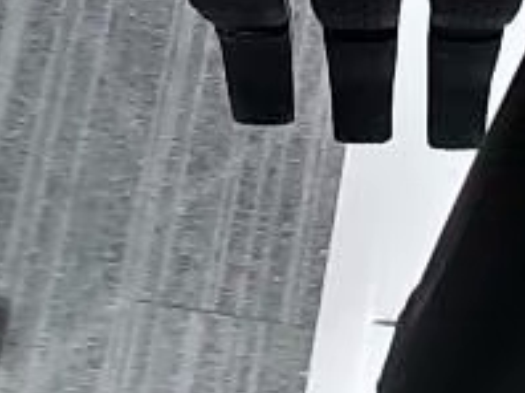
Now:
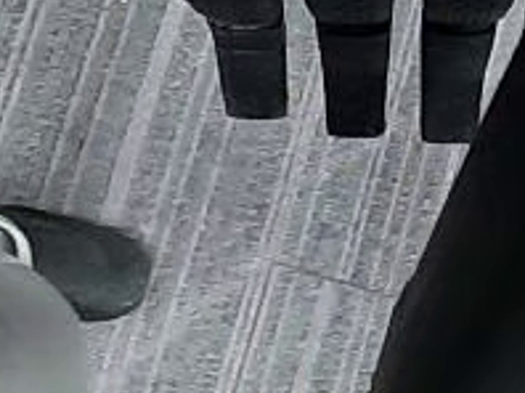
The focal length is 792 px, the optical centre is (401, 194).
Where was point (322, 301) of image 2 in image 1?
[190, 332]
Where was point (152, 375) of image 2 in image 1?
out of view
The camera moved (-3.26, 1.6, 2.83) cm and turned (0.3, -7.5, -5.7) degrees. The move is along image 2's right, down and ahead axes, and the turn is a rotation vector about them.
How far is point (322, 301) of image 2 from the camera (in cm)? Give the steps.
In image 1: (190, 332)
Lens distortion: small
Without the rotation = (190, 332) rotated by (-0.3, 7.5, 5.7) degrees = (285, 317)
Disparity in x = 285 - 322 = -37 px
Pixels from centre = 285 - 401 = -116 px
Depth = (focal length * move right - pixels from centre * move ahead) / disparity = (792 * (-3.26) - (-116) * 2.83) / (-37) = (-2581.92 - (-328.28)) / (-37) = -2253.64 / (-37) = 60.9 cm
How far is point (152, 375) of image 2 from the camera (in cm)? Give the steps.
In image 1: out of view, so can't triangulate
Estimated depth ≈ 56.5 cm
